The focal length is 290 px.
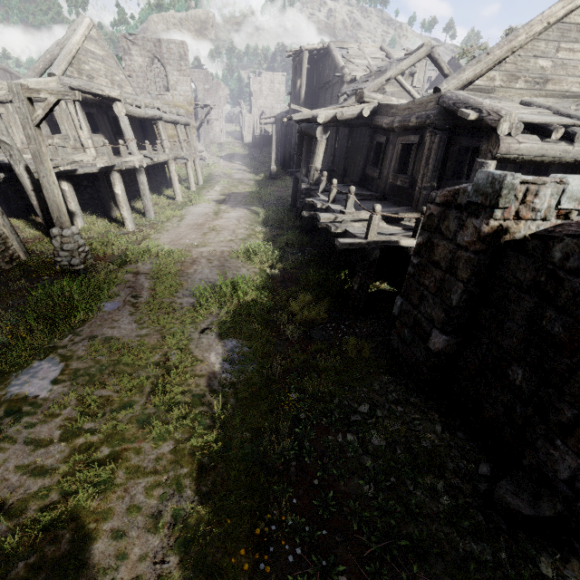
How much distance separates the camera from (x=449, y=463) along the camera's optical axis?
3.97 meters

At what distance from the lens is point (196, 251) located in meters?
10.4

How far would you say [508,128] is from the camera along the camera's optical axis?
19.8 feet

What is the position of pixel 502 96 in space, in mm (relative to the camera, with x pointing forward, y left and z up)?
(7816, -5728, 5215)

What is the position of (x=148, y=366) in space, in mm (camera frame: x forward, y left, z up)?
(5090, 2489, -1344)

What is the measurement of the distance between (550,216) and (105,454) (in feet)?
21.4

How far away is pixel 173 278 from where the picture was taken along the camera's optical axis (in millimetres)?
8359

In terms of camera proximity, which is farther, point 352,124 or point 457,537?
point 352,124

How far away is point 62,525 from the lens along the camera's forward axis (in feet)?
9.97

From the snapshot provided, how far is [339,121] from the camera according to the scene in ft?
38.5

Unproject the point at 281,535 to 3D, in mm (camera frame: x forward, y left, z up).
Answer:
(3217, 95, -2719)

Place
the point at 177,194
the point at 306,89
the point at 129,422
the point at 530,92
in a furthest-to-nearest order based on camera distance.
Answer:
the point at 306,89
the point at 177,194
the point at 530,92
the point at 129,422

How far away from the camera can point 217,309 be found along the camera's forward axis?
663cm

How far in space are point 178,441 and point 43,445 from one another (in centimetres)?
175

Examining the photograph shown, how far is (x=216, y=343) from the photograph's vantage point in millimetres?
5805

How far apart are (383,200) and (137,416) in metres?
9.64

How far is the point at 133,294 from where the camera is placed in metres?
7.40

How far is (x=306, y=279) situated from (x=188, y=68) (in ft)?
104

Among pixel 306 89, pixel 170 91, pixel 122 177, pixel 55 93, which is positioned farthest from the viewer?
pixel 306 89

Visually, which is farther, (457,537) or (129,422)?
(129,422)

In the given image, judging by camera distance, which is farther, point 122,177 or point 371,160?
point 122,177

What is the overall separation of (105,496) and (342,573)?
8.97 ft

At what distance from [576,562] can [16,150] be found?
50.8 feet
